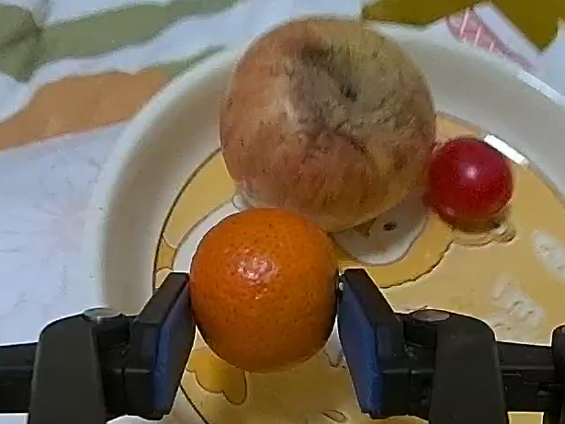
### Suppose the small glossy red cherry tomato at <469, 180> was accidentally set down in the small round orange mandarin at <263, 289>'s spot. To return it, should it go left or right in this view?
right

### After rotating the photo 90 degrees clockwise, is the small glossy red cherry tomato at <469, 180> higher or lower than the small round orange mandarin at <263, 289>?
lower

### Towing the small round orange mandarin at <263, 289> and the small glossy red cherry tomato at <469, 180> away from the lens together, is the small round orange mandarin at <263, 289> the trailing one?
yes

